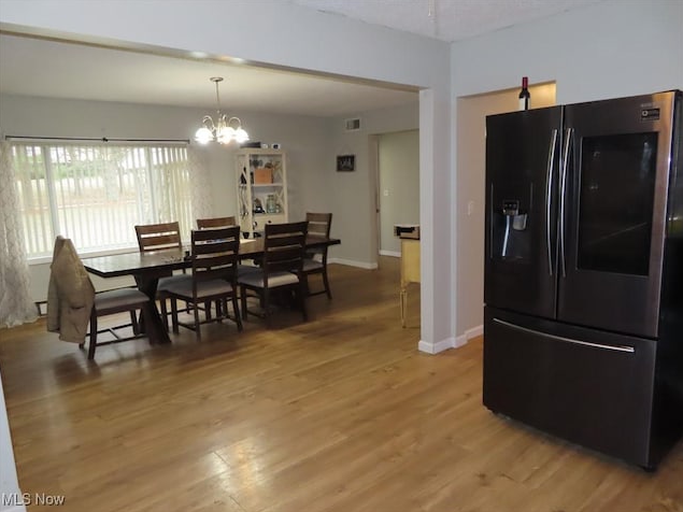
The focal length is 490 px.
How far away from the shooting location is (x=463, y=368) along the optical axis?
11.5 ft

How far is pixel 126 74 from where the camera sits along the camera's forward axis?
4135 millimetres

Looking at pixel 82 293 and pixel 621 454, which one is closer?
pixel 621 454

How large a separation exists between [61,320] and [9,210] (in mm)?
1796

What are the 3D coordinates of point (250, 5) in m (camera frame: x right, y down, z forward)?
(-0.47, -1.28, 2.52)

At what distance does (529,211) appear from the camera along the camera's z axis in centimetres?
245

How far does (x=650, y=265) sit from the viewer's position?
6.80ft

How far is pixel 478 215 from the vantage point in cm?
394

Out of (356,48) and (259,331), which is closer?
(356,48)

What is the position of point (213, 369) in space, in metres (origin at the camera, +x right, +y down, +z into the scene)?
(-0.94, 0.84, 3.64)

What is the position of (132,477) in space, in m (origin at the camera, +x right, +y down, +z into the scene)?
(-0.98, 1.04, 2.33)

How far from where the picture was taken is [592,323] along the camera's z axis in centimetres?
228

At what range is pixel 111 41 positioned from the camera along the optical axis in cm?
215

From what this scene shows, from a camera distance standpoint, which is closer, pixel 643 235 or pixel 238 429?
pixel 643 235

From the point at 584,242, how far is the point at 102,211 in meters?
5.18

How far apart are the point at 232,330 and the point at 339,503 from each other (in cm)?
268

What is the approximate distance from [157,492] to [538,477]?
1.72 metres

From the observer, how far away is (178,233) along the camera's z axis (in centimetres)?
521

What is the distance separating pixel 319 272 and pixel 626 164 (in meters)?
3.55

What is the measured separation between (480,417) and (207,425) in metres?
1.55

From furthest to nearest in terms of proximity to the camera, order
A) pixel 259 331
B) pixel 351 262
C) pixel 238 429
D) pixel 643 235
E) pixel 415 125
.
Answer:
1. pixel 351 262
2. pixel 415 125
3. pixel 259 331
4. pixel 238 429
5. pixel 643 235

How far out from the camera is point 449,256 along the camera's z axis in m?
3.81

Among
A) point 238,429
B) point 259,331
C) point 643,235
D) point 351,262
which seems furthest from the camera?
point 351,262
